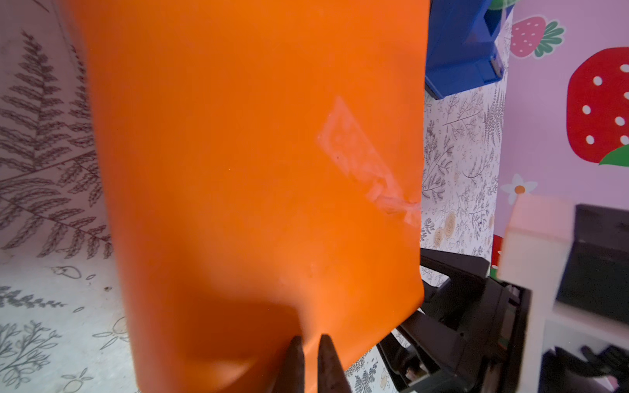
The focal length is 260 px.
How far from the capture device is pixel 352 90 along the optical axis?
9.1 centimetres

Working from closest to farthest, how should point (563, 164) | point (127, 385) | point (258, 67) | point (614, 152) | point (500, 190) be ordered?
point (258, 67) < point (127, 385) < point (614, 152) < point (563, 164) < point (500, 190)

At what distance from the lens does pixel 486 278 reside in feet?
0.559

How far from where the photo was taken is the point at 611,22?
0.443m

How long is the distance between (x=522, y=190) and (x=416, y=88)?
0.606 metres

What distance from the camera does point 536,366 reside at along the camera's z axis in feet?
0.417

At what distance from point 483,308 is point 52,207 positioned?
22.0 cm

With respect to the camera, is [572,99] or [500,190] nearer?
[572,99]

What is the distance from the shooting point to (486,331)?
0.146 meters

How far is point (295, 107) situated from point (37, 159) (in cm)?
10.3

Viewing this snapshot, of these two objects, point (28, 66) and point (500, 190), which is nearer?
point (28, 66)

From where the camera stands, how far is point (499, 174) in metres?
0.590

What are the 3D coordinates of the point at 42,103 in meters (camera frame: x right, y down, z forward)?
(-0.103, -0.033, 0.098)

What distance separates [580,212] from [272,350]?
125 mm

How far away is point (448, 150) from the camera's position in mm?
357

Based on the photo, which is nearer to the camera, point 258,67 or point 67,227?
point 258,67

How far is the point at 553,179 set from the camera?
1.732ft

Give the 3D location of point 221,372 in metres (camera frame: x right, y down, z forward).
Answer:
(-0.027, 0.047, 0.074)

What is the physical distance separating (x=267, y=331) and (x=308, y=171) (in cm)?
4.9

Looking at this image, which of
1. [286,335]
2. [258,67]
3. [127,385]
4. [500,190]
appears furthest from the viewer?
[500,190]

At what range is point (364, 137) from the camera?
0.328ft

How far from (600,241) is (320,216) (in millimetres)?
95

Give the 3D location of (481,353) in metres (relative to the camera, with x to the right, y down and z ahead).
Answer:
(0.088, 0.078, 0.138)
